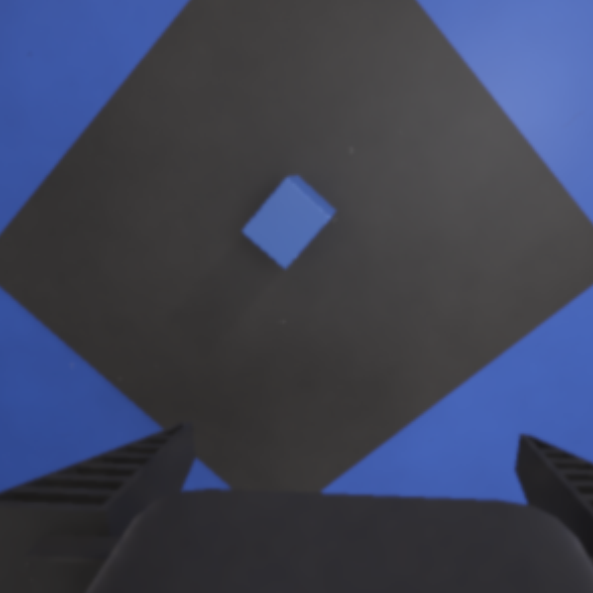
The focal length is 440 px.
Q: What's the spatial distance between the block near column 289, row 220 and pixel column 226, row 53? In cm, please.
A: ~9.7 cm
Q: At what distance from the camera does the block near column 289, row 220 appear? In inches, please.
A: ~8.5 in
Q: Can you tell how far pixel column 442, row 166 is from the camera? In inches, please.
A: ~9.1 in
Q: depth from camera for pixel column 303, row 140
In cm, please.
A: ~24.1 cm
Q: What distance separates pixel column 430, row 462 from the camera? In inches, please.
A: ~11.2 in
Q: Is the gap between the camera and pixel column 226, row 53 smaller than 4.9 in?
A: no
